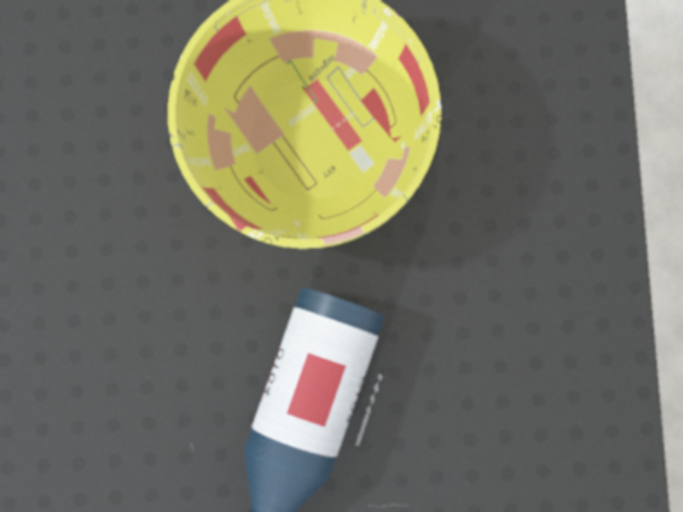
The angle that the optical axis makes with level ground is 85°.
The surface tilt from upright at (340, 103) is 90°.
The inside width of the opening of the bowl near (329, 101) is 16.6 centimeters.
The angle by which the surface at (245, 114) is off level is 44°.
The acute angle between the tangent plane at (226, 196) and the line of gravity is 23°.
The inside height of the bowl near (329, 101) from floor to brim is 8.8 centimeters.
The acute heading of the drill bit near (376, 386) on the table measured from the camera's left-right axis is 71°.
